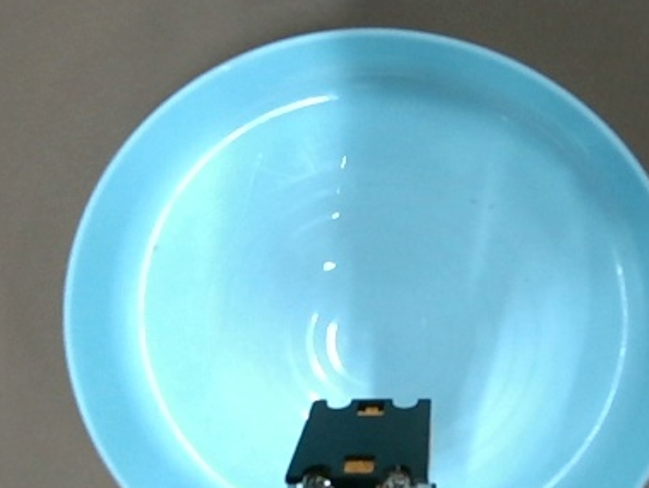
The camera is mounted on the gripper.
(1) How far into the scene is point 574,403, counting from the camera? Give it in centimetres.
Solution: 20.0 centimetres.
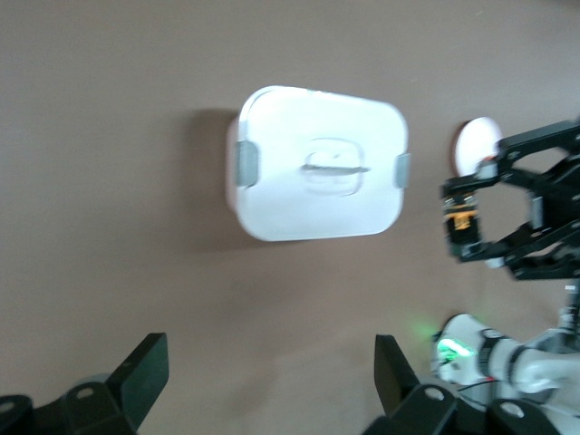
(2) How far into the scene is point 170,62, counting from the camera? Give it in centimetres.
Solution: 58.8 centimetres.
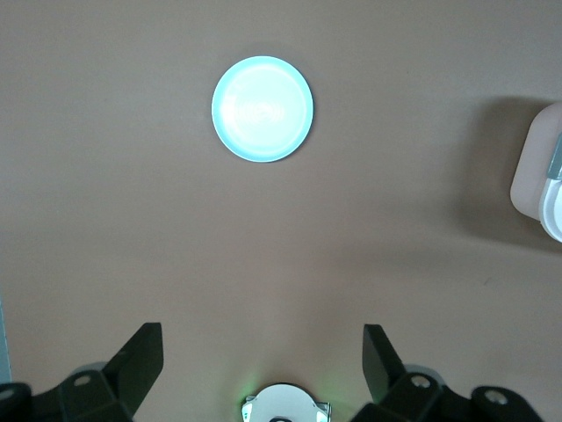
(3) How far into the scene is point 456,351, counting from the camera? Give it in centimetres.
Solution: 68.9 centimetres.
